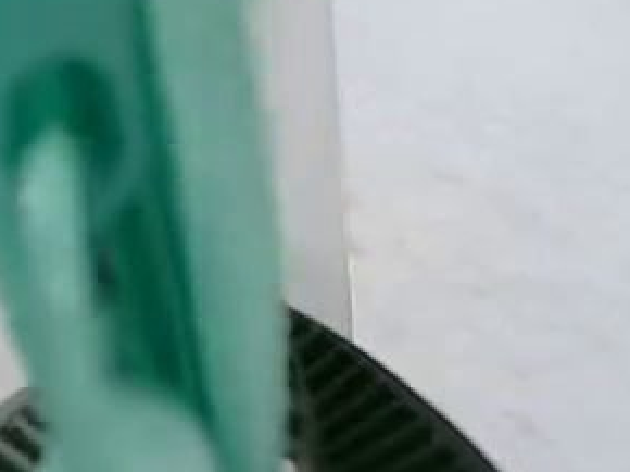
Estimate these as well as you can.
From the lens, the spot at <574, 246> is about 307 mm away.
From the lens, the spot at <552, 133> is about 340 mm away.
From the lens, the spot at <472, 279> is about 300 mm away.
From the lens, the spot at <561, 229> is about 312 mm away.
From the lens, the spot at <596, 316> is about 290 mm away.
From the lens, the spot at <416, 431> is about 108 mm away.
